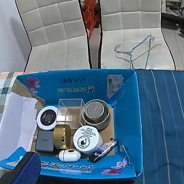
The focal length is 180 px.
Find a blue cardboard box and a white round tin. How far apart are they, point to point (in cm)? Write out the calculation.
Blue cardboard box: pixel (130, 114), depth ≈ 41.6 cm
White round tin: pixel (87, 139), depth ≈ 43.3 cm
Offset across the image ≈ 12.1 cm
Depth offset = 43.3 - 41.6 = 1.7 cm
Straight-line distance = √(offset across the image² + depth offset²) = √(12.1² + 1.7²) = 12.2 cm
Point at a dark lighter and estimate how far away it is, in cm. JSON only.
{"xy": [103, 150], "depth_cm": 42.7}
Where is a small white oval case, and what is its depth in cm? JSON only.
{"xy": [69, 155], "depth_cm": 41.9}
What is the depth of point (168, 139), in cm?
46.3
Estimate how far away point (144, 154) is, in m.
0.45
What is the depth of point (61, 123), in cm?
47.4
